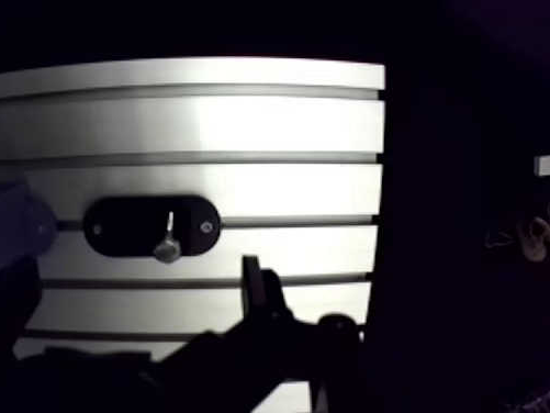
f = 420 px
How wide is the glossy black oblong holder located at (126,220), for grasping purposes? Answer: 4.3 cm
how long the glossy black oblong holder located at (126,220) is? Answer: 10.3 cm
